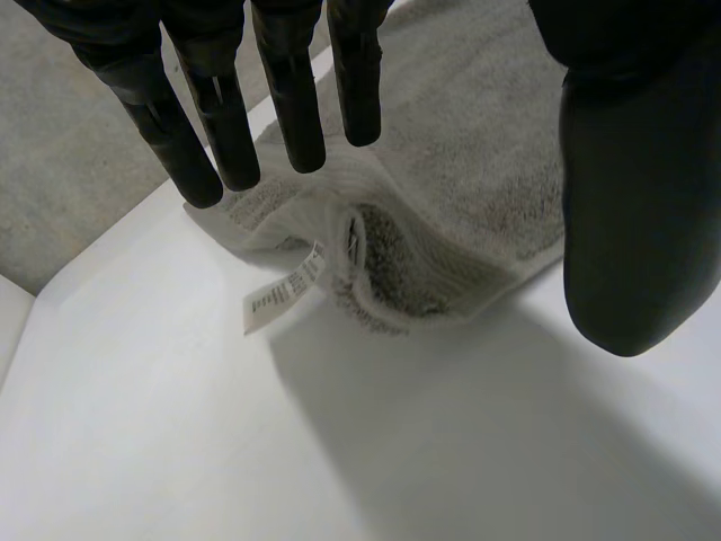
[INFO] distance to point 94,410 minus distance to point 179,448: 3 in
[INFO] distance to point 26,24 minus distance to point 79,395: 8 in
[INFO] distance to point 275,310 minus distance to point 456,370: 3 in
[INFO] distance from camera to point 169,70: 23 in
[INFO] spatial distance point 179,448 to point 456,370: 6 in
[INFO] measured distance point 169,70 to point 275,310: 20 in
